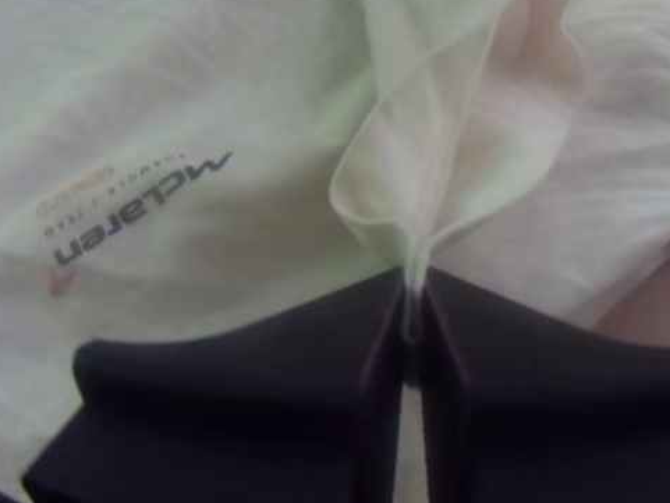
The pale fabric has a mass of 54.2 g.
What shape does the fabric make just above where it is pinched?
A flared, open loop
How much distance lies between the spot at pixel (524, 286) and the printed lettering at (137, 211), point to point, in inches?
5.2 in.
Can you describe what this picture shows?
A dark two-fingered gripper is pinching a fold of pale, wrinkled fabric that has a McLaren logo printed on it.
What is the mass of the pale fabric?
The pale fabric has a mass of 54.2 g.
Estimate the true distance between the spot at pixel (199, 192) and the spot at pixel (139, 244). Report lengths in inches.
1.1 in.
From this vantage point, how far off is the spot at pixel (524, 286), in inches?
5.5 in.
